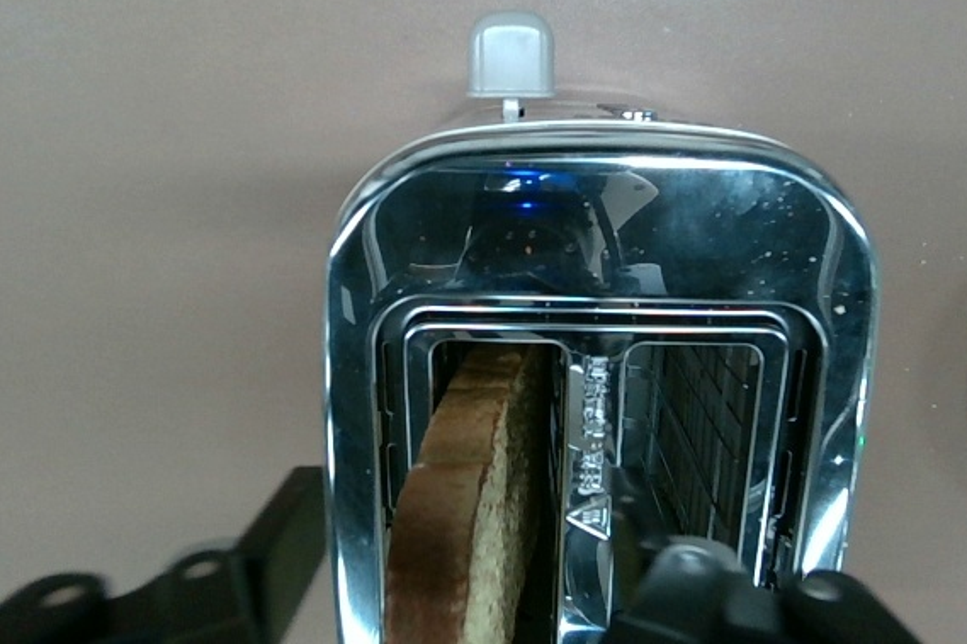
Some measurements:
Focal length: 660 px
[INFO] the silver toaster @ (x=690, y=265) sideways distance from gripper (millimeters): right by 57
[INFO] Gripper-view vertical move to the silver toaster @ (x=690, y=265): up
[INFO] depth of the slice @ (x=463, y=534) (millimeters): 148
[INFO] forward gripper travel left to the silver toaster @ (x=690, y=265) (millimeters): 8
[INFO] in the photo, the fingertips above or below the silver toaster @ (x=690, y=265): below
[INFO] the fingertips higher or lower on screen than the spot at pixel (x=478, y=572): higher
